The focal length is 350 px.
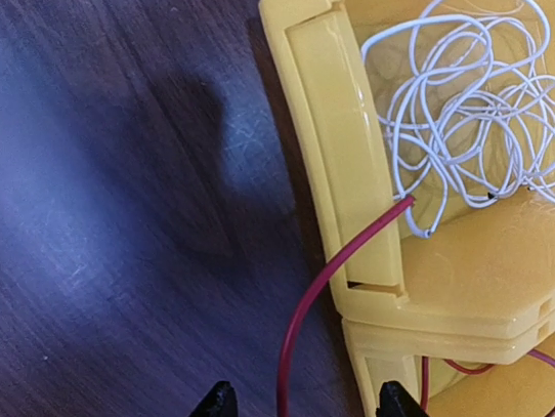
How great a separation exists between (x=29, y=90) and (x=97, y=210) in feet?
0.190

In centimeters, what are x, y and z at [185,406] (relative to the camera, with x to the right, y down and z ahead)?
(-4.8, 10.0, 15.4)

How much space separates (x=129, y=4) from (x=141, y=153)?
0.197 ft

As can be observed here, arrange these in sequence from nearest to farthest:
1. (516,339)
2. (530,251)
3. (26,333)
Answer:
(516,339) → (530,251) → (26,333)

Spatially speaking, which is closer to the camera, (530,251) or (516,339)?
(516,339)

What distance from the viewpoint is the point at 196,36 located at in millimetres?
121

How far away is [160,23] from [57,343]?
147 millimetres

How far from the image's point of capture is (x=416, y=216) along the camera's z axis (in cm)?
15.1

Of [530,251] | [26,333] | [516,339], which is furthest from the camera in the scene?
[26,333]

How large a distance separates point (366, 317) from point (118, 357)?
114 mm

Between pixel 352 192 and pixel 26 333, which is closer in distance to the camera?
pixel 352 192

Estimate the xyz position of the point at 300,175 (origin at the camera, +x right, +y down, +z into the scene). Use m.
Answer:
(0.009, -0.013, 0.142)

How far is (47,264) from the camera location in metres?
0.126

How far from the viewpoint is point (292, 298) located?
15.3 centimetres

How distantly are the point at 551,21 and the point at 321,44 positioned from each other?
0.512 feet

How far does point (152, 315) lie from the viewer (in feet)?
0.461

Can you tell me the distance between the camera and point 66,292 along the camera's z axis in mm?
130

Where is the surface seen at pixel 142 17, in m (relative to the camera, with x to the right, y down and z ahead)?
(-0.053, -0.073, 0.114)

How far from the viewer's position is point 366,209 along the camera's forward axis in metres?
0.104

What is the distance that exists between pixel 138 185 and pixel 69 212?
3.3 cm

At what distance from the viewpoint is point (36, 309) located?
0.128m

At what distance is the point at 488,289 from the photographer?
97 millimetres
